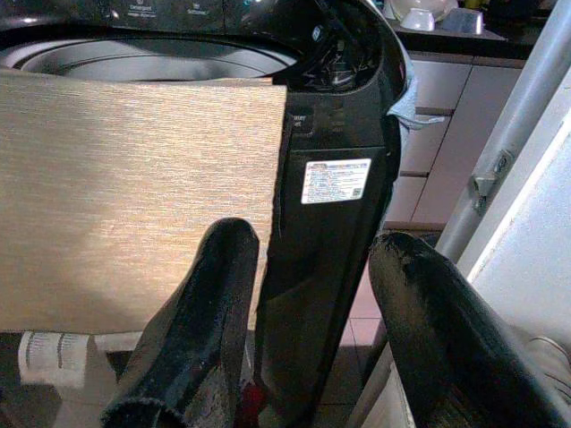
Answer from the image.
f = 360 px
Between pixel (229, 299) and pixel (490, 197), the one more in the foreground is pixel (229, 299).
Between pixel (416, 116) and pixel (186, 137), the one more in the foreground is pixel (186, 137).
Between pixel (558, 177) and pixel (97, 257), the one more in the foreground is pixel (558, 177).
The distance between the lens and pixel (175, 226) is thirty-three centimetres.
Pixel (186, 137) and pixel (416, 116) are twenty-two centimetres apart.
